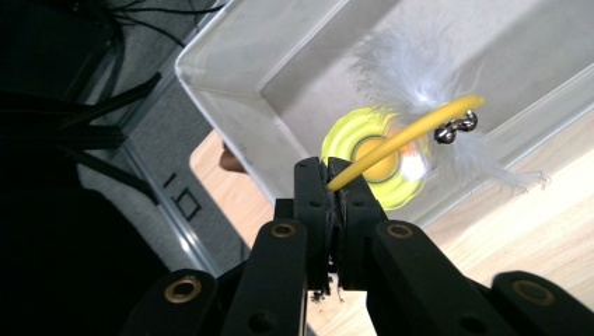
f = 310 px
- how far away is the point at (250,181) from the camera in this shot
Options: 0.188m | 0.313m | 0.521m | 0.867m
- 0.521m
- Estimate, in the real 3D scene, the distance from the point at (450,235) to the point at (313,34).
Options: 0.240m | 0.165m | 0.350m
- 0.350m
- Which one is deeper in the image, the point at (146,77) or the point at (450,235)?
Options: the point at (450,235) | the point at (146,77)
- the point at (146,77)
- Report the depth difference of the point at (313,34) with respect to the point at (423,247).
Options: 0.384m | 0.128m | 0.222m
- 0.384m
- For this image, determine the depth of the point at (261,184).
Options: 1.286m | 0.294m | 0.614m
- 0.294m
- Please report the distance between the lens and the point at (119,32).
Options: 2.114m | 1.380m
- 1.380m
